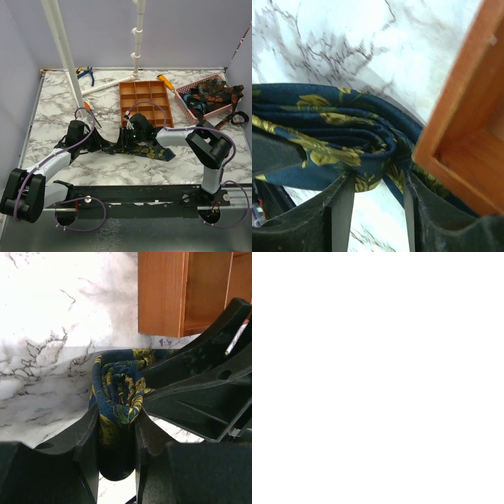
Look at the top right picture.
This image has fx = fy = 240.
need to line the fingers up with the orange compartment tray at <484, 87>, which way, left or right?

Right

